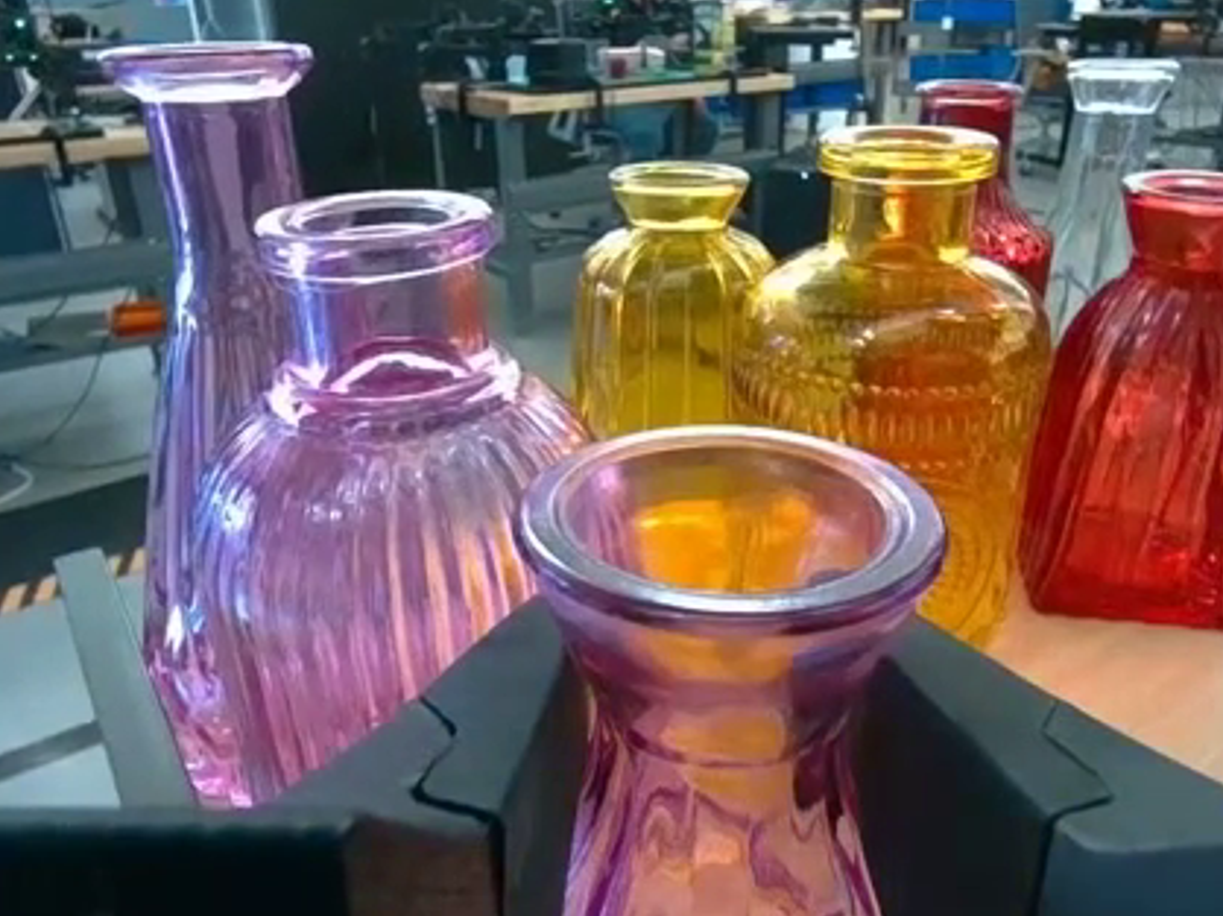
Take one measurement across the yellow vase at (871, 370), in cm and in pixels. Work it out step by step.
Real span ~ 6.1 cm
Endpoints: (740, 347), (1040, 400)
Span in the image = sqrt((1040 - 740)**2 + (400 - 347)**2) = 305 px
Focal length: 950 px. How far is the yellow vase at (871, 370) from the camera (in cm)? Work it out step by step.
Distance = focal length * real span / span in the image = 950 * 6.1 / 305 = 19.0 cm
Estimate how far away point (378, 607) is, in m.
0.12
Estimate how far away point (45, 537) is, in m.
2.29
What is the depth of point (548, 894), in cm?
7.9
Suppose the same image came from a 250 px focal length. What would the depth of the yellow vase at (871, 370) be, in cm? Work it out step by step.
Distance = focal length * real span / span in the image = 250 * 6.1 / 305 = 5.0 cm
